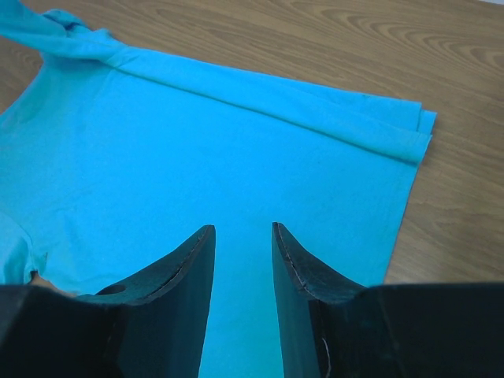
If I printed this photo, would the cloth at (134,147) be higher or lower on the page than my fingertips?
The cloth at (134,147) is higher in the photo.
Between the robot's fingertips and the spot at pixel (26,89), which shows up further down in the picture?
The robot's fingertips are further down in the picture.
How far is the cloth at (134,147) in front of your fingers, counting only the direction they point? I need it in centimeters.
22.5cm in the pointing direction.
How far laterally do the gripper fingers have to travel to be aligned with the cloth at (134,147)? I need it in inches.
It comes to 5.9in left.
